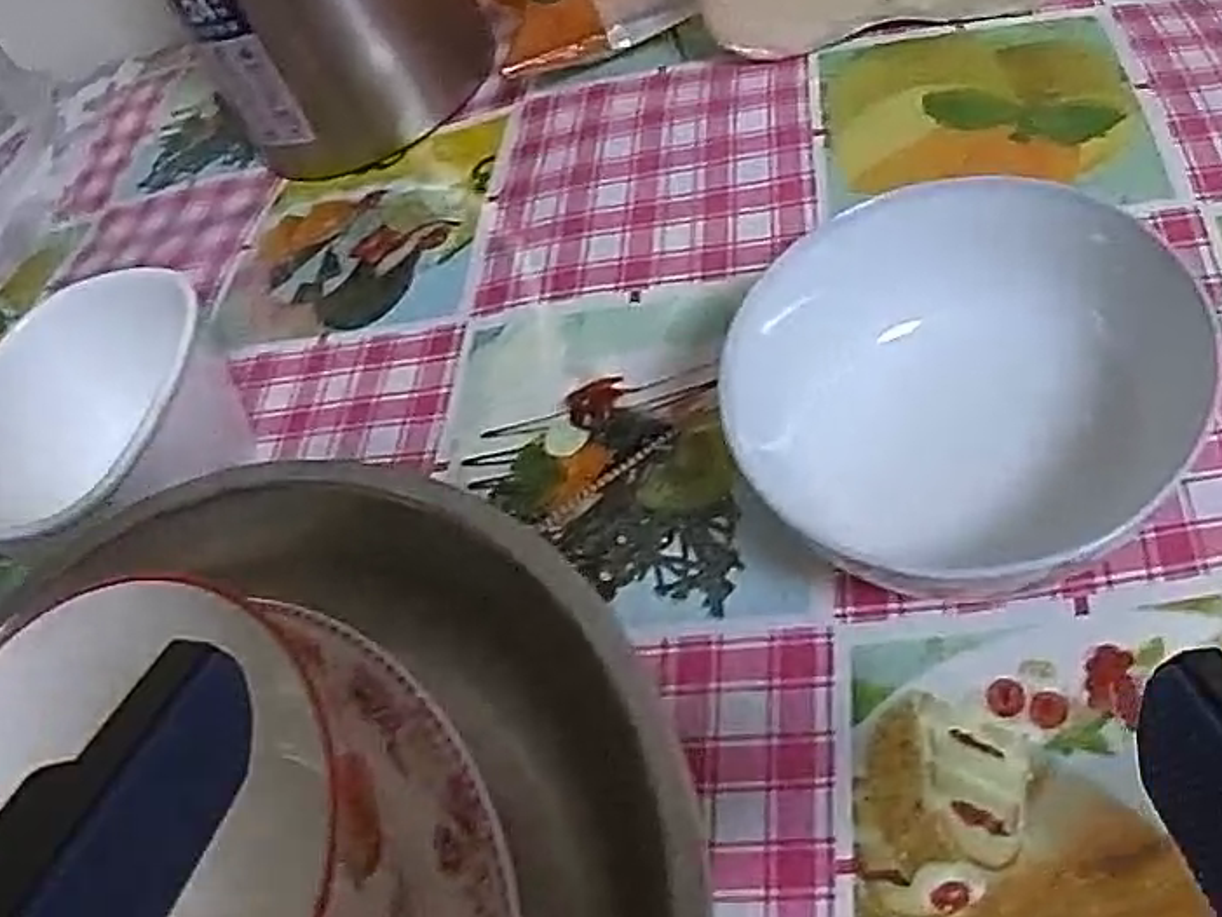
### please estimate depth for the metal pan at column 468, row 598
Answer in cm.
23.4 cm

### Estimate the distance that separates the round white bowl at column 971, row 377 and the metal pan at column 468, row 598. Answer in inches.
5.4 in

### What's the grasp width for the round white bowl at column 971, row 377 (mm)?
112 mm

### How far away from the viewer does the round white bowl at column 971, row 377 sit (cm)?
27.1 cm

